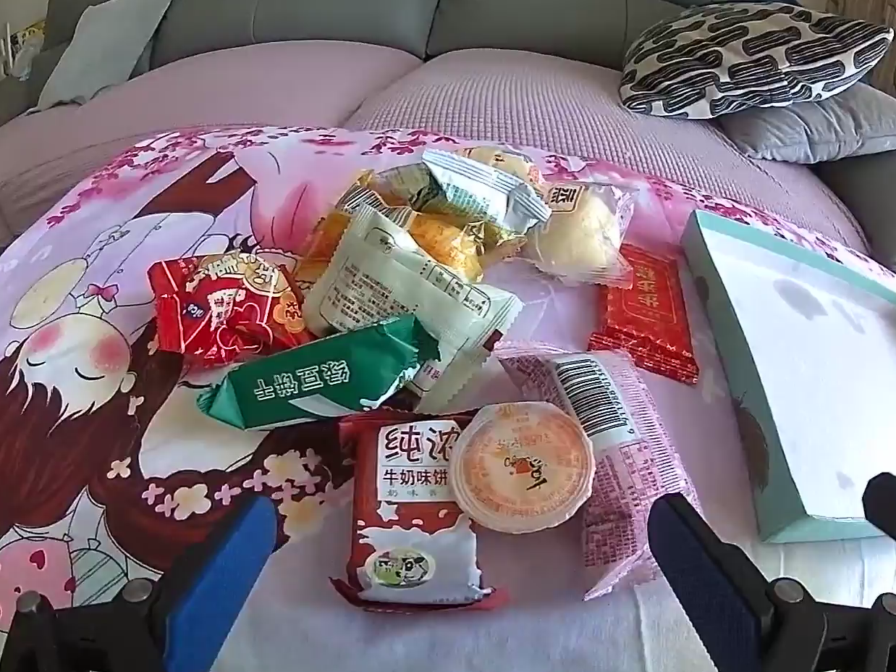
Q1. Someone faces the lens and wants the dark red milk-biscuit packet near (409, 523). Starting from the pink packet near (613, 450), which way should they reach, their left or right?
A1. right

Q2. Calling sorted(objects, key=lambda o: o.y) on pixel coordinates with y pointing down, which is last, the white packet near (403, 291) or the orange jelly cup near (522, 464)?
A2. the orange jelly cup

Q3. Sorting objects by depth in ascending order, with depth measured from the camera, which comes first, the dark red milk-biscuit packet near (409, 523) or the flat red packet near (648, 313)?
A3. the dark red milk-biscuit packet

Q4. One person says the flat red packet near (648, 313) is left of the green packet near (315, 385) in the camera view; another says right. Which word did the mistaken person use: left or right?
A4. left

